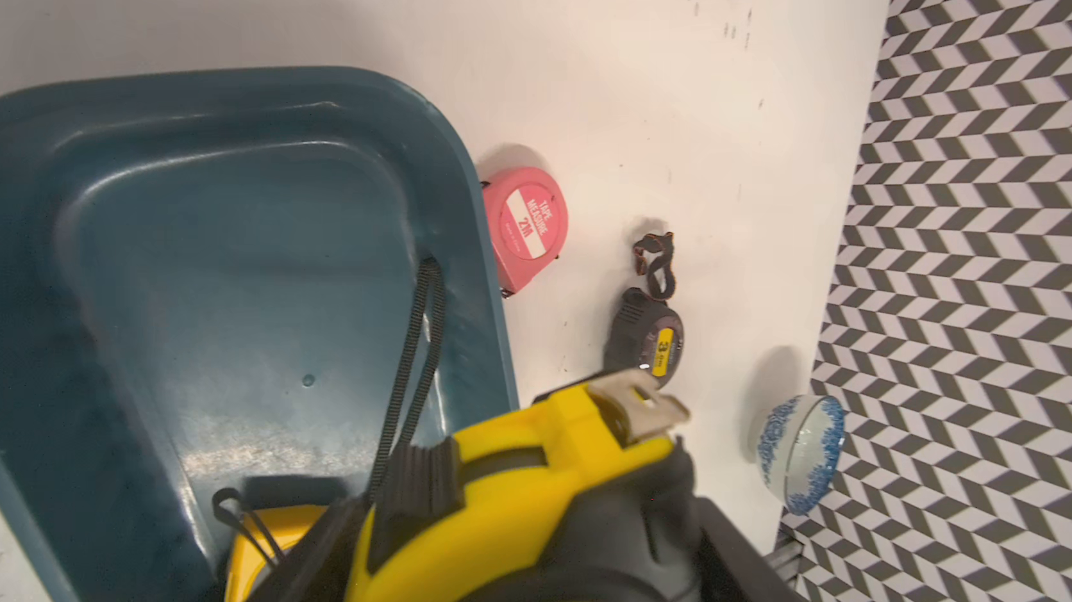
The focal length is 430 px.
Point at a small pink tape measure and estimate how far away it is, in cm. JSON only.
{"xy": [526, 209], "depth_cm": 26.6}
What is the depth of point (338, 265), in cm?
22.6
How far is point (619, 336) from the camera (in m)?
0.324
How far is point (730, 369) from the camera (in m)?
0.463
